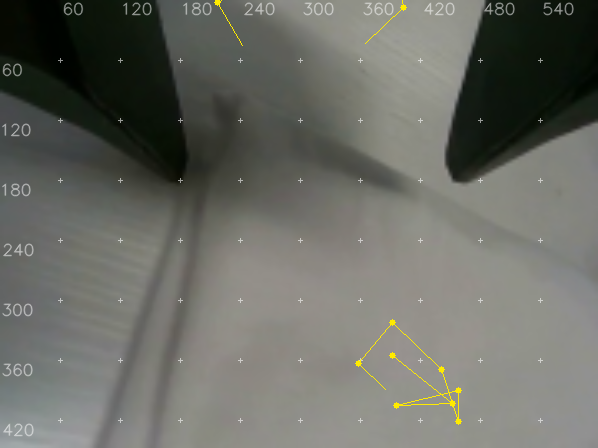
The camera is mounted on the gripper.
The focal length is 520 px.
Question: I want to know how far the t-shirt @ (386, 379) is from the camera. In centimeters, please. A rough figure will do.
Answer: 17 cm

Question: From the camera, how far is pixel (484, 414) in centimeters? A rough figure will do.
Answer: 19 cm

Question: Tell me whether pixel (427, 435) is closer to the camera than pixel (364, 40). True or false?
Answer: true

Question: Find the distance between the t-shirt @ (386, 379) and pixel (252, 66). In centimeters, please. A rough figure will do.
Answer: 11 cm

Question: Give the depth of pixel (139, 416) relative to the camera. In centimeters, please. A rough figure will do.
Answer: 13 cm

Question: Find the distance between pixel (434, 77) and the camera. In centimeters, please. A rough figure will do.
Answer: 23 cm

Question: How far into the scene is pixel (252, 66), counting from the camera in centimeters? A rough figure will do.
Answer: 18 cm

